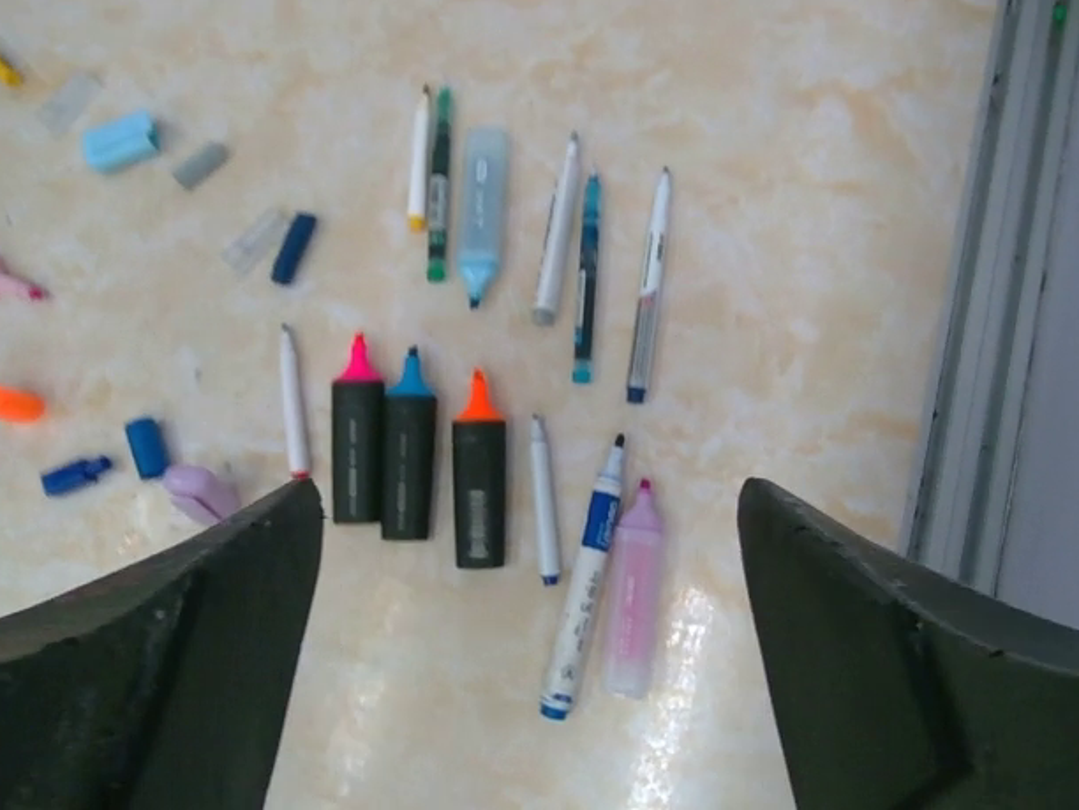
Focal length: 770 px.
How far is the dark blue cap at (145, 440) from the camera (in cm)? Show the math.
Actual size ≈ 3.3 cm
Edge pixels: (138, 418), (157, 477)
Size in pixels = √((157 − 138)² + (477 − 418)²) = 62 px
Distance from the camera = focal length × actual size ÷ size in pixels = 770 × 3.3 ÷ 62 = 41.0 cm
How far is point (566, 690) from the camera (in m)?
0.357
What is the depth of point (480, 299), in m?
0.412
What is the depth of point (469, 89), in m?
0.441
